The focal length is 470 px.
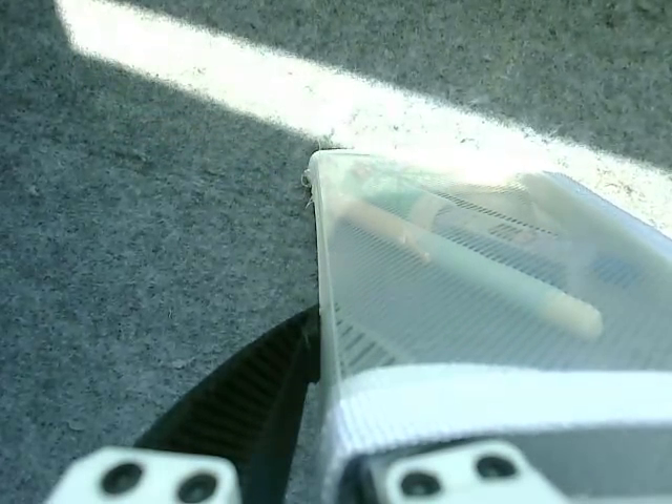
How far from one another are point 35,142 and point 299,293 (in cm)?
16.5

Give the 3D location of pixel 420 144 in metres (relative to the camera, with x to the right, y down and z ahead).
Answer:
(0.049, -0.060, 0.272)

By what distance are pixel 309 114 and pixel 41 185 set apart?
150 mm

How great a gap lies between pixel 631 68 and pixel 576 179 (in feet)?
0.24

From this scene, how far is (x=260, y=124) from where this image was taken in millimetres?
265

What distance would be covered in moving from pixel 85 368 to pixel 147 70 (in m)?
0.17

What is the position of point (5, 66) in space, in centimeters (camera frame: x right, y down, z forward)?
(-17.8, -9.9, 25.5)

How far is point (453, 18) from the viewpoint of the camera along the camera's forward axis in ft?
0.89

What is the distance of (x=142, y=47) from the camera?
0.853 feet

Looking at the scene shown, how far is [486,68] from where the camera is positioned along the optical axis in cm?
27.3

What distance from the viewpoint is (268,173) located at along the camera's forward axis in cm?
26.6

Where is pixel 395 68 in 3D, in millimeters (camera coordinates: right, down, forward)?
(34, -103, 270)

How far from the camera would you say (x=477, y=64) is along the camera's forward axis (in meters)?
0.27

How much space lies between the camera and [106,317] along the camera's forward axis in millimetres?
261

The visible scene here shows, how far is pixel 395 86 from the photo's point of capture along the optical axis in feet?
0.89

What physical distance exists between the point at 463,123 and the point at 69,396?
0.27m

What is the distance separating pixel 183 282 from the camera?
0.26m

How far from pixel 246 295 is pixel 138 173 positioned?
0.09 meters
